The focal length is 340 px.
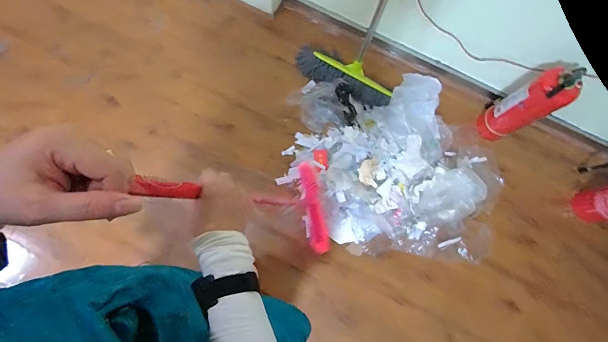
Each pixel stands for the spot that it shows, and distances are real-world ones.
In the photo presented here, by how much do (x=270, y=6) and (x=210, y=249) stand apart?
1.324 metres

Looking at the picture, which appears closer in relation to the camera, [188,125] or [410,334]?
[410,334]

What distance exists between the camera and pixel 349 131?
1.312 m

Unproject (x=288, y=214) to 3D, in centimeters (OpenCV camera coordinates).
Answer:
(-6.0, 16.7, 132.1)

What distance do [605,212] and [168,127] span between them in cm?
165.5

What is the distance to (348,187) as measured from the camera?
124.5 cm

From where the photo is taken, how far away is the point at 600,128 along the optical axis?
4.414 ft

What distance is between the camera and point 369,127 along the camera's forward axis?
1.319 meters

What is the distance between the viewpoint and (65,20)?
143.7 cm

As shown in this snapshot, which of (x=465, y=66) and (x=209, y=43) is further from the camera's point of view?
(x=209, y=43)

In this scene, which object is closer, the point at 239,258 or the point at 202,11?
the point at 239,258

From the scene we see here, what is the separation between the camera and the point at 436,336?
3.850 feet

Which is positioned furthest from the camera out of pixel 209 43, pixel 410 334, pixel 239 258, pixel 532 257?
pixel 209 43

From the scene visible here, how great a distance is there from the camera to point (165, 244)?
1.324 meters

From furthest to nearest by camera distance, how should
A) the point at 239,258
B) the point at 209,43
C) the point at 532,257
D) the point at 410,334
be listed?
the point at 209,43 → the point at 532,257 → the point at 410,334 → the point at 239,258

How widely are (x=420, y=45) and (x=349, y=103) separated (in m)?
0.372

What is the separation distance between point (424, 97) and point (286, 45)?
61.2cm

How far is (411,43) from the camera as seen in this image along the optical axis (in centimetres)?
137.0

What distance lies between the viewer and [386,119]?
4.333 ft

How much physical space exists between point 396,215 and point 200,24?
116.1 cm

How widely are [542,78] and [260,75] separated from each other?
102.2 cm

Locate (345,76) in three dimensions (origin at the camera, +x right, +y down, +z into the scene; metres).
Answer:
(0.163, -0.374, 1.349)

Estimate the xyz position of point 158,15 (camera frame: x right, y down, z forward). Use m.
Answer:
(-0.631, -0.677, 1.484)
